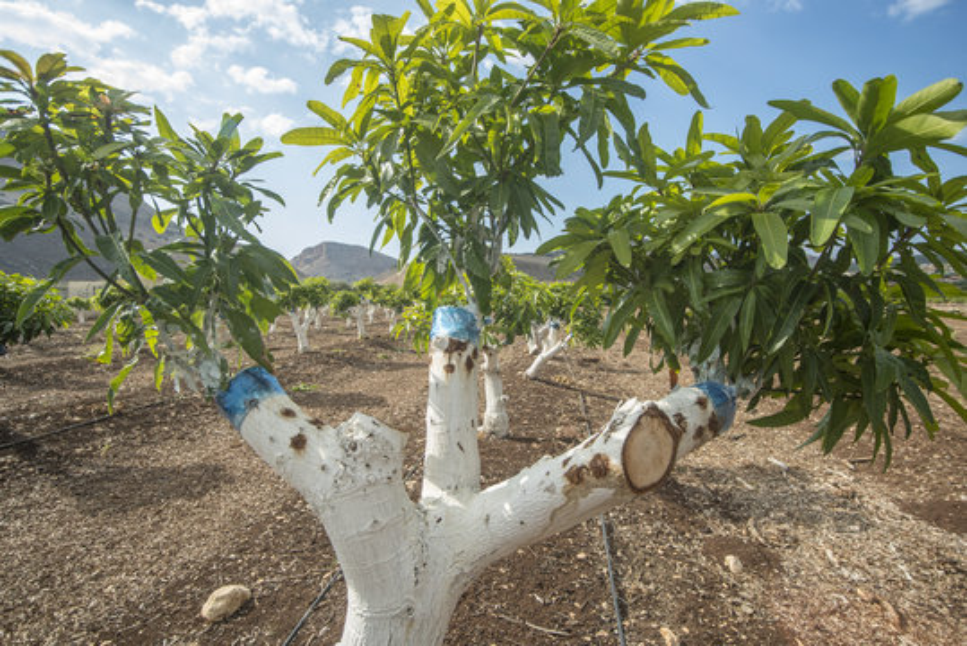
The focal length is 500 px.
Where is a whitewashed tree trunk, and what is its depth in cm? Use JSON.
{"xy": [494, 397], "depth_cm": 322.9}
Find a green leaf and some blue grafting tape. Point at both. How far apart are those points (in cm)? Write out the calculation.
Green leaf: at (914, 133), depth ≈ 71.6 cm
Blue grafting tape: at (246, 393), depth ≈ 95.0 cm
Offset across the image ≈ 114.3 cm
Depth offset = 95.0 − 71.6 = 23.4 cm
Distance = √(offset across the image² + depth offset²) = √(114.3² + 23.4²) = 116.7 cm
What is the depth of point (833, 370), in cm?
97.9
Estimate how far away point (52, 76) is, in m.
0.916
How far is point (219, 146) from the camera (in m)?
1.032
